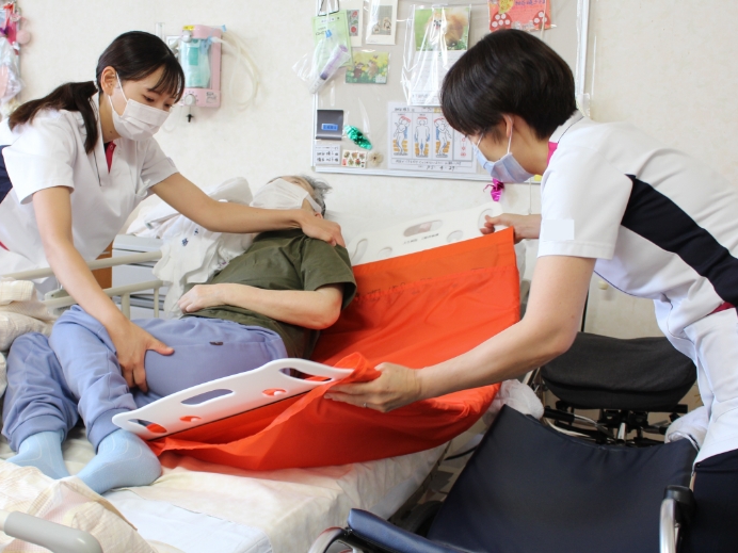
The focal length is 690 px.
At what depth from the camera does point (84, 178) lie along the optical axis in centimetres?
179

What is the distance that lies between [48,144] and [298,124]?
1.40 meters

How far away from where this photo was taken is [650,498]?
4.34 ft

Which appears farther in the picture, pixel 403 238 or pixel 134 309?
pixel 134 309

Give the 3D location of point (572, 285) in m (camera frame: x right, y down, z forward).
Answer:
(0.30, 0.01, 1.03)

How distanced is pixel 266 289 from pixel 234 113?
143 cm

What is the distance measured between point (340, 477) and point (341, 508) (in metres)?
0.07

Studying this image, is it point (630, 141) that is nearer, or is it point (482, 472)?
point (630, 141)

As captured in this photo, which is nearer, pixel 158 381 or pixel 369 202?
pixel 158 381

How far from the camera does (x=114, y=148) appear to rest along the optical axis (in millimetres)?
1882

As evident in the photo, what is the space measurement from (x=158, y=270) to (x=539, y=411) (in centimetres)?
124

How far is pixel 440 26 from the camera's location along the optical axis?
2.61 meters

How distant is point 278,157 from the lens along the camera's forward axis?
2.95m

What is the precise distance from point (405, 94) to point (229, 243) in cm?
100

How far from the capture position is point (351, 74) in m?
2.76

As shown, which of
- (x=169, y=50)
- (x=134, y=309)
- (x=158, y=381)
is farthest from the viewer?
(x=134, y=309)

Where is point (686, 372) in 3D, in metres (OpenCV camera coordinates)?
(0.87, 0.26, 1.93)

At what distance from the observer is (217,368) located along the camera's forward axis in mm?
1481

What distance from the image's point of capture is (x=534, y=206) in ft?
8.49

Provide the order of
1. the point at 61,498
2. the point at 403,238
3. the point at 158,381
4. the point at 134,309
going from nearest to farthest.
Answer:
the point at 61,498
the point at 158,381
the point at 403,238
the point at 134,309

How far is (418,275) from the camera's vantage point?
2116 millimetres

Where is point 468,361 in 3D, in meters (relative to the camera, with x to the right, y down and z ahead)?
(0.16, 0.13, 1.09)

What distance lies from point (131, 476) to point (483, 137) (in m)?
0.85
